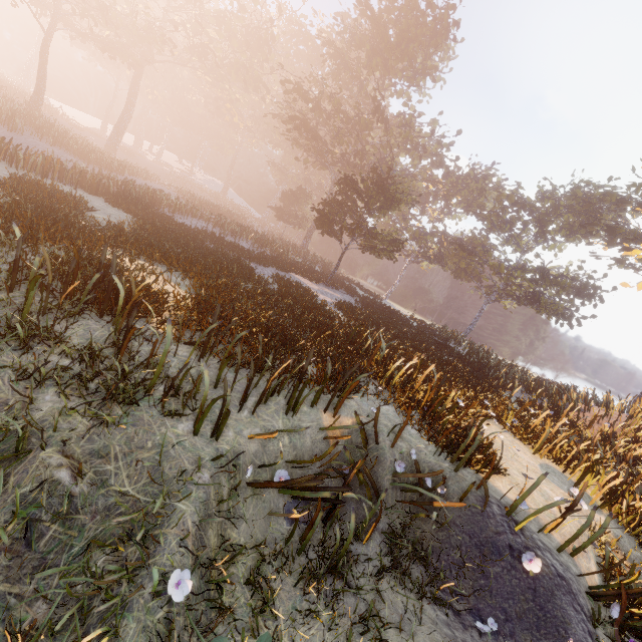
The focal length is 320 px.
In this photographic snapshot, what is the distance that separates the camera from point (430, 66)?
1211 inches

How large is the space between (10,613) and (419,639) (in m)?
4.48

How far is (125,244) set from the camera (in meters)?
10.2

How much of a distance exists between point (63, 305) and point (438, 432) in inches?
317

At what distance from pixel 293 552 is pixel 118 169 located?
1495 inches

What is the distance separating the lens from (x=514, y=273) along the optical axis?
30109 mm

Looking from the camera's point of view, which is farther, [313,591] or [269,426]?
[269,426]

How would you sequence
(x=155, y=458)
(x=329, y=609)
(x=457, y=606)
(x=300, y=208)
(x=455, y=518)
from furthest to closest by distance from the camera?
(x=300, y=208) → (x=455, y=518) → (x=457, y=606) → (x=329, y=609) → (x=155, y=458)

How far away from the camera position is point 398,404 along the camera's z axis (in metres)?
8.41

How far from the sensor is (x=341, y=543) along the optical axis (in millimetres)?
5059

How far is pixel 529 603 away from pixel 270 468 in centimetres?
442

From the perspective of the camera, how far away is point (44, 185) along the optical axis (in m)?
11.8

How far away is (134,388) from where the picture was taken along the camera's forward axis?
14.5ft

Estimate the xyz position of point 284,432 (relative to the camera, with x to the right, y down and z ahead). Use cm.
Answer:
(-59, 181, 520)

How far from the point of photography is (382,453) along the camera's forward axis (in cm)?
605

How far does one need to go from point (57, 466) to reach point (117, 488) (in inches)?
24.0

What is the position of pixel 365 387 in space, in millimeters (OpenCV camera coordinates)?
(1109, 1658, 7977)

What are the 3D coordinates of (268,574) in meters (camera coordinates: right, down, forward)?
(-0.67, 3.23, 4.09)

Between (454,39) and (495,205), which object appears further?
(495,205)

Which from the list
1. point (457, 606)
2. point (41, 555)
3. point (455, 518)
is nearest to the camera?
point (41, 555)

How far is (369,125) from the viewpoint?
29344 mm

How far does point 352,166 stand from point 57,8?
99.7 ft
